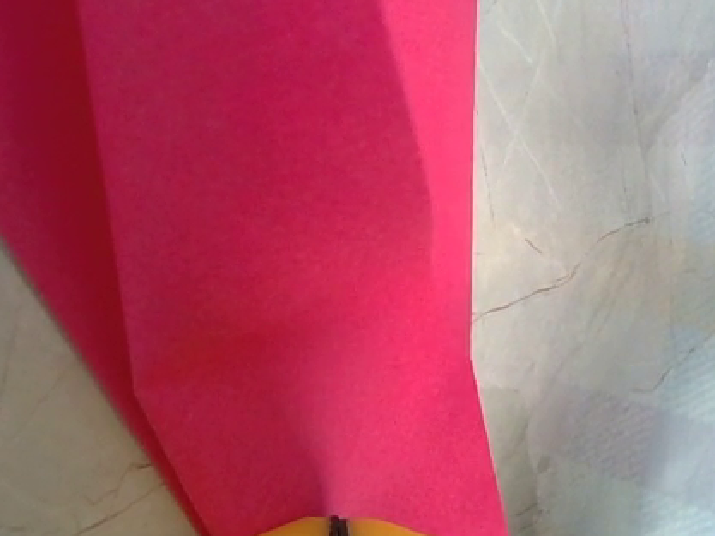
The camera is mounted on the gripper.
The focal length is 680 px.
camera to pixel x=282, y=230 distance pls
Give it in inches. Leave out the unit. 3.1
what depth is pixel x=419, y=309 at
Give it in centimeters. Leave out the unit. 10.0
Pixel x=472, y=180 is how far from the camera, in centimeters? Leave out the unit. 10.7
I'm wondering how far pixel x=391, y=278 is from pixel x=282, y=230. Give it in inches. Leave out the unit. 0.8
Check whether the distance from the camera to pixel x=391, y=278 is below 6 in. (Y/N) Y
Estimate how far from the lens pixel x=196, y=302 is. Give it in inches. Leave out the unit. 2.8
